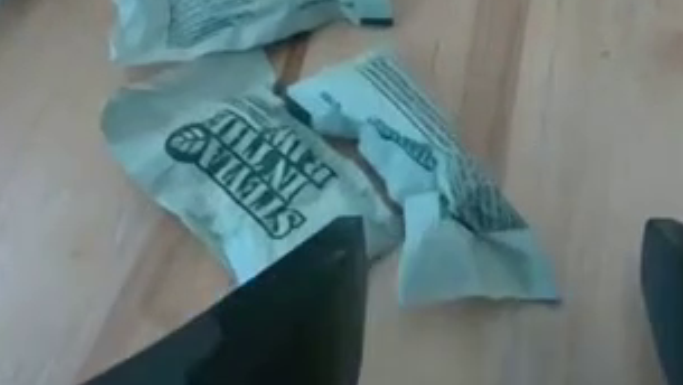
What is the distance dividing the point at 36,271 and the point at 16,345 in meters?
0.013

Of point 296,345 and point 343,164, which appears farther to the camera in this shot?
point 343,164

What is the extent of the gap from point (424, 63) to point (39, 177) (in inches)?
3.09

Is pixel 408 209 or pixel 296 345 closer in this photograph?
pixel 296 345

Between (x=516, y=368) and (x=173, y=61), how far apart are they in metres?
0.087

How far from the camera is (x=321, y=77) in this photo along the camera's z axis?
0.454ft

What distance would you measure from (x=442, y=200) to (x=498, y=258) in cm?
1.3

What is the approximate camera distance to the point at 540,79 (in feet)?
0.436

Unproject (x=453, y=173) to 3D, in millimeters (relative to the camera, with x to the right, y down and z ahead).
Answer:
(19, -3, 121)

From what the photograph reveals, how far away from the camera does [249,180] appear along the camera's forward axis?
0.132 metres

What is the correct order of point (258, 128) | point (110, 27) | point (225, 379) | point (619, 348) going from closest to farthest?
point (225, 379)
point (619, 348)
point (258, 128)
point (110, 27)

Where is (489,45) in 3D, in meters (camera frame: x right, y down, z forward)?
(0.029, -0.029, 0.138)

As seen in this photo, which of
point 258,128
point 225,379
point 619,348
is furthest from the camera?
point 258,128

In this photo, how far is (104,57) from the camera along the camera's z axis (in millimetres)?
160

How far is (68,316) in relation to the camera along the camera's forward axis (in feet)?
0.449

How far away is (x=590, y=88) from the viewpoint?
0.425ft

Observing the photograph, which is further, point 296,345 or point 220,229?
point 220,229

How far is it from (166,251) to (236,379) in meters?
0.077

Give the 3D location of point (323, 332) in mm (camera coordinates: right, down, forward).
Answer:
(-2, 15, 83)

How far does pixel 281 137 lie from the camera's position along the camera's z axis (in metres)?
0.135

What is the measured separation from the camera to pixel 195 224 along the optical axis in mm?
134

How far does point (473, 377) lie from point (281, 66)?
0.233 feet

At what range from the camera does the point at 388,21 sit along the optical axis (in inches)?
5.75
